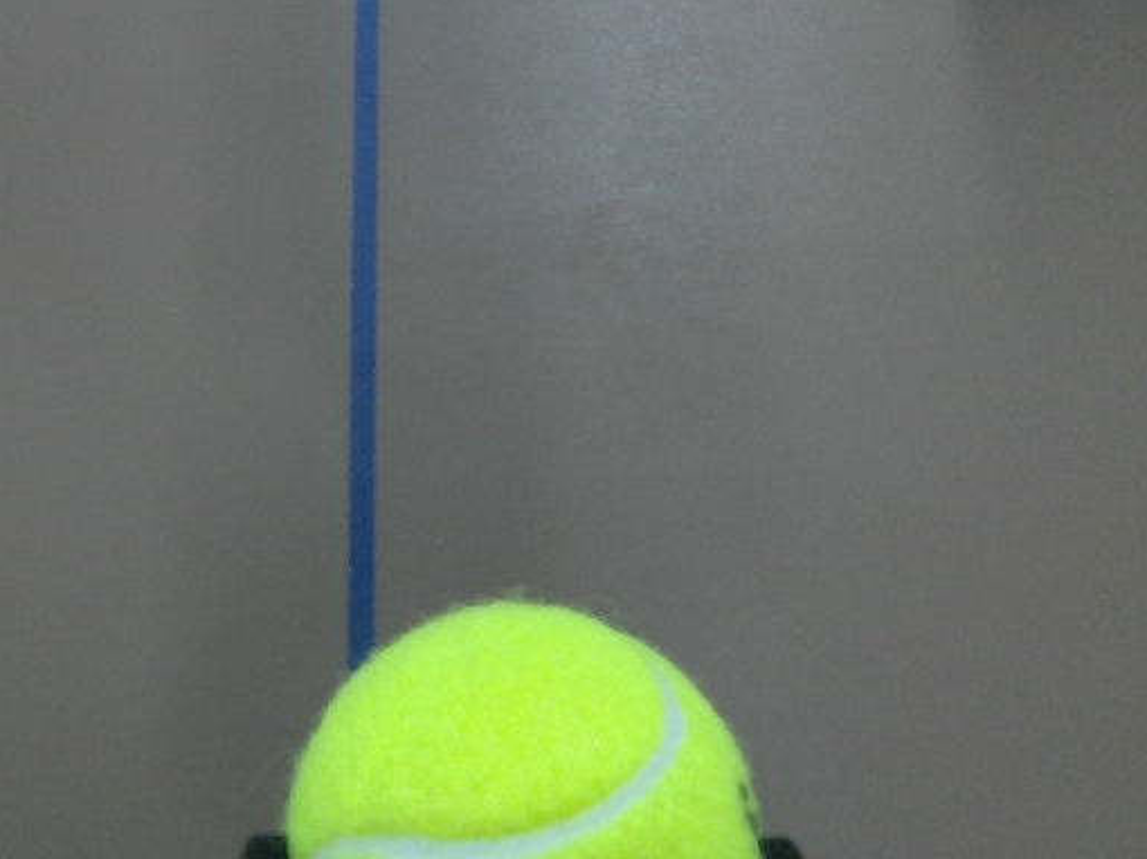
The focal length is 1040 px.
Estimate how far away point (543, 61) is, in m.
0.414
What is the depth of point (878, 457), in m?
0.365
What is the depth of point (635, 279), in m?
0.390
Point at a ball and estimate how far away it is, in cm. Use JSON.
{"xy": [516, 729], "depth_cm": 12.0}
